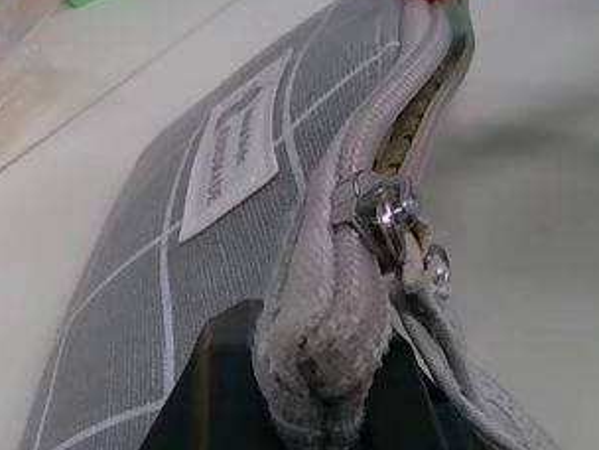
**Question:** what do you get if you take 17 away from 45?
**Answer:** 28

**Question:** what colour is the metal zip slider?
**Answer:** it's silver.

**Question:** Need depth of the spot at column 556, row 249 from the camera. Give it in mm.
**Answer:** Approx. 194 mm.

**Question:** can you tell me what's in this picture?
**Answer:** a close-up of a fabric pouch with a zip and a sewn-on label, resting on a pale surface with dark gripper parts at the bottom edge.

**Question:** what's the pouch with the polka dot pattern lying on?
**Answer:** it has a line grid, not polka dots

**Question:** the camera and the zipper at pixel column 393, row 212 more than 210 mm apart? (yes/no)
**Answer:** No.

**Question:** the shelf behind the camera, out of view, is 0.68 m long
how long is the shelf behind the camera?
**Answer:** it's 0.68 m long.

